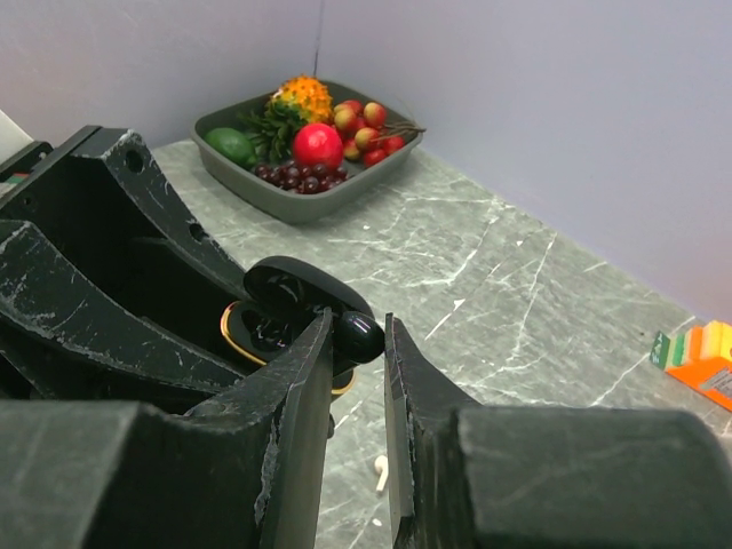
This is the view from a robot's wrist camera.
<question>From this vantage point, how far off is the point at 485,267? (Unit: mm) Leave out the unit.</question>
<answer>662</answer>
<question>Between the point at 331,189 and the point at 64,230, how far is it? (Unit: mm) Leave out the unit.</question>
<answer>478</answer>
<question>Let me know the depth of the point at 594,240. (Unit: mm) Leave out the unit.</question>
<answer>743</answer>
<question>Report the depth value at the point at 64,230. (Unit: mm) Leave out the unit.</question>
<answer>138</answer>
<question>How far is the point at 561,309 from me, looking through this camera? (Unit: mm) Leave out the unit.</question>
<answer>634</answer>
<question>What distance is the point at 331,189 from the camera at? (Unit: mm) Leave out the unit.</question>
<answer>604</answer>
